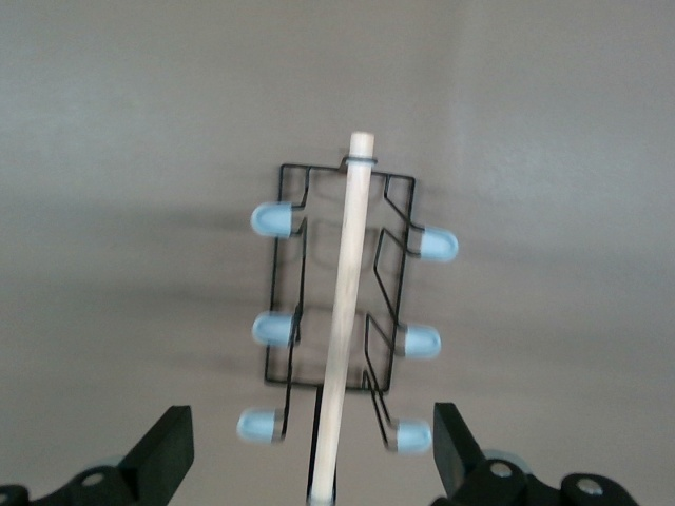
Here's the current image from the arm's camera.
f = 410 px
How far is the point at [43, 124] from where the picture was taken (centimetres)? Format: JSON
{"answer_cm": 39.0}

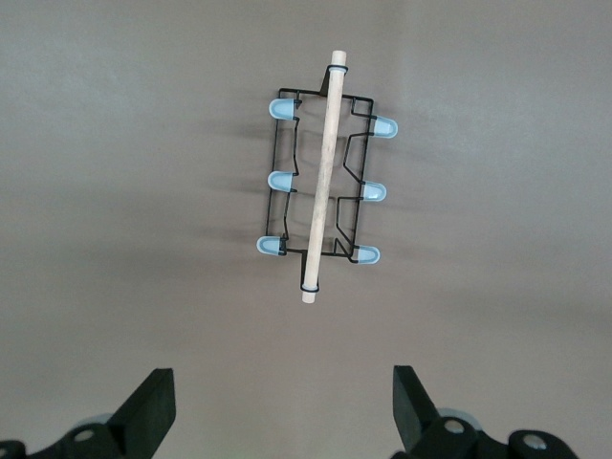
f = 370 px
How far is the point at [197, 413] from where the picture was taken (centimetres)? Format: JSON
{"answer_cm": 61.3}

